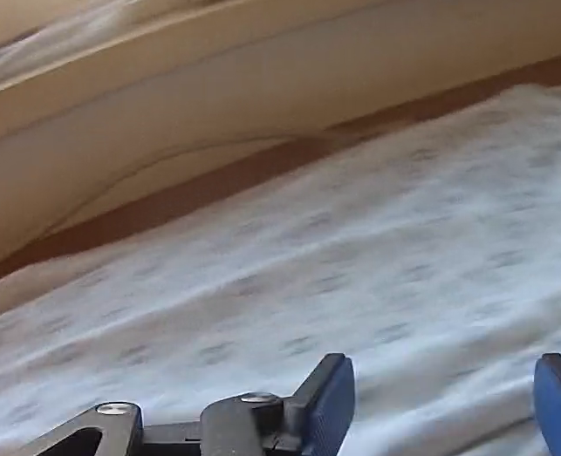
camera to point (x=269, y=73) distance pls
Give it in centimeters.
46.0 cm

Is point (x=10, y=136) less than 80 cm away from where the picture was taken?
yes

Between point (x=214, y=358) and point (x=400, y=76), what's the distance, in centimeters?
31.4 cm

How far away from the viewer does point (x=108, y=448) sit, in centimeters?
8.5 cm

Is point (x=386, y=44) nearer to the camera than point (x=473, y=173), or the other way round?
point (x=473, y=173)

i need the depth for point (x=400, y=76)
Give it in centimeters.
48.5 cm

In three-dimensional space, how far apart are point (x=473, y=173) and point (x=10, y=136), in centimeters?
30.3 cm

